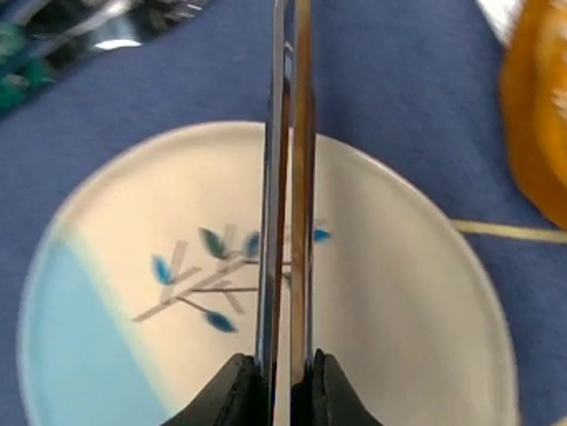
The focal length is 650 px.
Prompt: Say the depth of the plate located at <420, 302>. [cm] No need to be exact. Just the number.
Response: 24

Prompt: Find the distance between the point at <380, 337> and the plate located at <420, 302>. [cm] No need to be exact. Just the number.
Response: 2

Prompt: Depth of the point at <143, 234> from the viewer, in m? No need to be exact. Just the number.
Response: 0.27

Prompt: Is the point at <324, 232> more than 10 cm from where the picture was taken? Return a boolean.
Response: True

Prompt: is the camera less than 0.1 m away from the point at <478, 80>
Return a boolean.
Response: False

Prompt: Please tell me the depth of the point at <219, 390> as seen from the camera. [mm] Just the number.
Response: 114

